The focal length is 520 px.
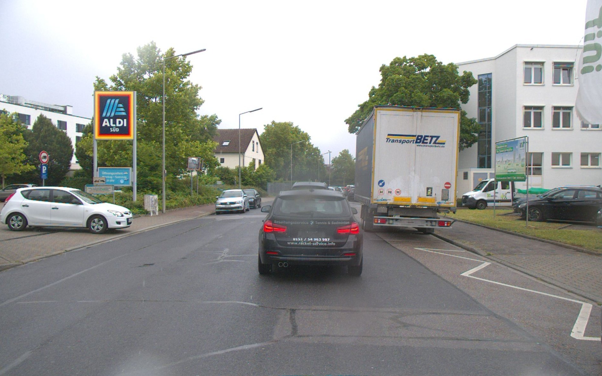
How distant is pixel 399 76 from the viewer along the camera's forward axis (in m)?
45.4

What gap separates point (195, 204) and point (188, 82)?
9.80 metres

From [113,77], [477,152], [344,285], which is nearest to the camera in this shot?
[344,285]

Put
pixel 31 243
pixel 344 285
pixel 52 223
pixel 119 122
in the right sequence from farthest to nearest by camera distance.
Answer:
pixel 119 122 → pixel 52 223 → pixel 31 243 → pixel 344 285

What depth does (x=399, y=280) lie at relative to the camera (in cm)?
849

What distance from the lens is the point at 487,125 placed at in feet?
158

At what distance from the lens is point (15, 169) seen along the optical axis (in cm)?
5327

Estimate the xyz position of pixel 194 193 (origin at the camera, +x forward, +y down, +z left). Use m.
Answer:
(38.60, 0.39, 7.92)

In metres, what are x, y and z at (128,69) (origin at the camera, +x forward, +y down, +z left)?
(38.21, -8.35, 12.76)

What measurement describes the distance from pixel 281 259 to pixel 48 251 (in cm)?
805

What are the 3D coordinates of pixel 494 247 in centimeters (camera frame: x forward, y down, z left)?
(1344, 148, -505)

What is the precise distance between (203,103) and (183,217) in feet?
48.0

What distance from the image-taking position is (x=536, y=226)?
18778 millimetres

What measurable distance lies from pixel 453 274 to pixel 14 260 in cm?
942

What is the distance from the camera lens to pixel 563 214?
69.8 feet

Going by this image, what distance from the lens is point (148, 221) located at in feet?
77.8

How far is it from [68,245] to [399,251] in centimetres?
912

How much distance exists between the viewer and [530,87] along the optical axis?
142ft

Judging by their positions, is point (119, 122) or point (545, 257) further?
point (119, 122)

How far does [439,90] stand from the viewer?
48062 millimetres

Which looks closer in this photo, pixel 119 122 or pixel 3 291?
pixel 3 291

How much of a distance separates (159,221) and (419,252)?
14.6 metres

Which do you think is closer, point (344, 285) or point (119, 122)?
point (344, 285)
